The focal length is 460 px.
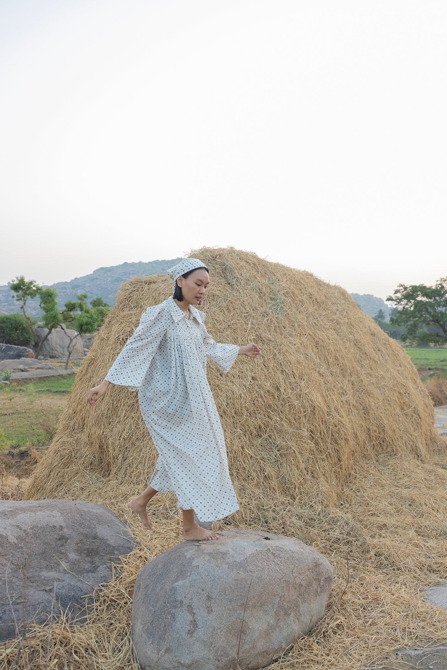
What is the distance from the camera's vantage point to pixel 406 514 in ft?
16.5

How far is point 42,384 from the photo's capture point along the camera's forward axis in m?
18.7

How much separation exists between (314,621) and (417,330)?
22.3m

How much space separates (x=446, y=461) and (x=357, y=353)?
7.14ft

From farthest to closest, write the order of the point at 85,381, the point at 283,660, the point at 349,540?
the point at 85,381 → the point at 349,540 → the point at 283,660

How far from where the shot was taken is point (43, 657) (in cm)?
255

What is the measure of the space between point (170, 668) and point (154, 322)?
6.58ft

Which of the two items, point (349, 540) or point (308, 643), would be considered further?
point (349, 540)

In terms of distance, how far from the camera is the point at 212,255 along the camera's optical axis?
20.0 feet

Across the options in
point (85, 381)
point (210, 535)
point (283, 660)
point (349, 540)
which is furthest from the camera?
point (85, 381)

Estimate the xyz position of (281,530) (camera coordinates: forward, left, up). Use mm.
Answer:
(4195, -530, -1777)

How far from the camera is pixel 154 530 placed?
3942 mm

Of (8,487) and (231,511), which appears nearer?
(231,511)

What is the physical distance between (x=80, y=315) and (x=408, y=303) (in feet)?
56.9

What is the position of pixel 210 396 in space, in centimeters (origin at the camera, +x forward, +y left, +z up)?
(323, 9, -43)

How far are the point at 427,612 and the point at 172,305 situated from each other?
2.85 metres

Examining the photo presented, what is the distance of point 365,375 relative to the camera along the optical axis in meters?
6.56

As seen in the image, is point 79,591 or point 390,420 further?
point 390,420

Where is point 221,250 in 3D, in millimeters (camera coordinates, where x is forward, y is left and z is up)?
(6199, 32, 1129)

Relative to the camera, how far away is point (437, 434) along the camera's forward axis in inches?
302

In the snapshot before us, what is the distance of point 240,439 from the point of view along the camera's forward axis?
4.62 meters

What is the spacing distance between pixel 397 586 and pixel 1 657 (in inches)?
112

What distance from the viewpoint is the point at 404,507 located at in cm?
513
